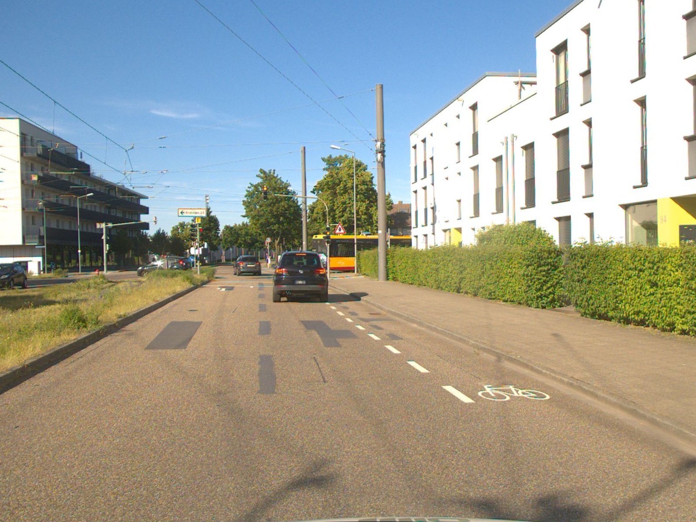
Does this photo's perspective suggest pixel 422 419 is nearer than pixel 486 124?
Yes

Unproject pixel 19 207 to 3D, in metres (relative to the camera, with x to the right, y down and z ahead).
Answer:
(-36.14, -5.64, 78.84)

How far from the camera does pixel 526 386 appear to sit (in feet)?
26.5

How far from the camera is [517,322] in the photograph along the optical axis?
46.1ft

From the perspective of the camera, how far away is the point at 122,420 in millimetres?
6538

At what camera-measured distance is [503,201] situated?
29.7 m

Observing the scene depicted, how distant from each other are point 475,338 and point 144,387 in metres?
5.99

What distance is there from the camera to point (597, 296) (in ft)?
47.5

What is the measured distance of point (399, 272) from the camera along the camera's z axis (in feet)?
114

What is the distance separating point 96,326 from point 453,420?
8.80 metres

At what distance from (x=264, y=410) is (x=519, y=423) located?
2.44m

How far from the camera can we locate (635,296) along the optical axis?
12971 millimetres

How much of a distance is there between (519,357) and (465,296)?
1141cm

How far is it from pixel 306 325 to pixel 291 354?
4.53 meters

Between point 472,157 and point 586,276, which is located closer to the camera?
point 586,276

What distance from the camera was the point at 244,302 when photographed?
2255 centimetres

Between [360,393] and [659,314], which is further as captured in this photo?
[659,314]

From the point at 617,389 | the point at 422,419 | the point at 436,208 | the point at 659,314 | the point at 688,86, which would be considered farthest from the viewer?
the point at 436,208

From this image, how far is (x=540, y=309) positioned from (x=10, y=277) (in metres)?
33.0

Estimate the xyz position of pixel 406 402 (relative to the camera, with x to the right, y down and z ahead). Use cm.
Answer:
(61, 141, 734)

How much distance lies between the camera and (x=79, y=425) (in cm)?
635

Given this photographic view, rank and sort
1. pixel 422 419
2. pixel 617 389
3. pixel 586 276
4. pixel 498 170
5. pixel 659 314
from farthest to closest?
pixel 498 170 → pixel 586 276 → pixel 659 314 → pixel 617 389 → pixel 422 419

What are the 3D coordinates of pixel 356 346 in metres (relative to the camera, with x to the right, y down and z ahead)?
(0.15, 1.38, 11.81)
